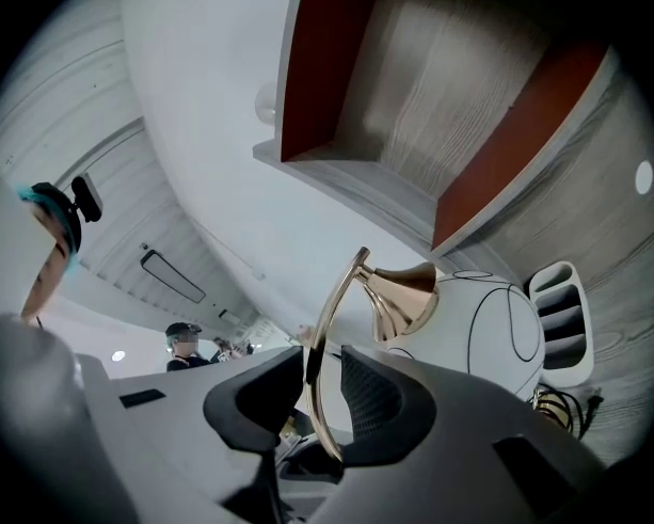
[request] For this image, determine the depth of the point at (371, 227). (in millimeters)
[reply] Approx. 354 mm.
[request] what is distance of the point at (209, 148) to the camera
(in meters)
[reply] Approx. 0.467 m.
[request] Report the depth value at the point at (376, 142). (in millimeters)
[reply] Approx. 207 mm.
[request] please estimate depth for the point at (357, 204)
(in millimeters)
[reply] Approx. 172 mm.
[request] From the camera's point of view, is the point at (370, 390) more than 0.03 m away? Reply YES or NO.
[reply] YES.
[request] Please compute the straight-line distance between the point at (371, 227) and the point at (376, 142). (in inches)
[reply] Approx. 7.2 in.
